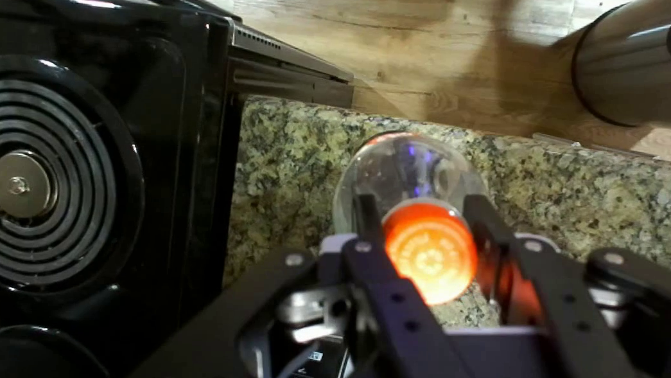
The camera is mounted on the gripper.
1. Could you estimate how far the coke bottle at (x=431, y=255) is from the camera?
14.6 cm
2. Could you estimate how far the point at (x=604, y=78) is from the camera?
100.4 cm
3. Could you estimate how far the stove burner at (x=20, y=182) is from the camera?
43.9 cm
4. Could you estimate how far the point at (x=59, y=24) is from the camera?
41.5 cm
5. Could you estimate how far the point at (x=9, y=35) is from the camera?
42.3 cm
